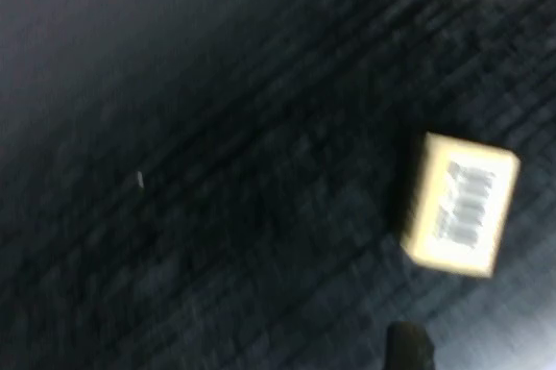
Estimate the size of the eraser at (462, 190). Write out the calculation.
Real size ≈ 3.6 cm
Endpoints: (443, 269), (474, 143)
Apparent size = √((474 − 443)² + (269 − 143)²) = 130 px
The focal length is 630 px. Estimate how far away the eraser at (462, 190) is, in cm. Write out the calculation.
Depth = focal length × real size / apparent size = 630 × 3.6 / 130 = 17.4 cm
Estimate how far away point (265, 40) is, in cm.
17.4
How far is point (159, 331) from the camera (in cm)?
18.4
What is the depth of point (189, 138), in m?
0.176
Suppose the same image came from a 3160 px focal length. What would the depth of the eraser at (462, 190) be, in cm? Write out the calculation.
Depth = focal length × real size / apparent size = 3160 × 3.6 / 130 = 87.5 cm
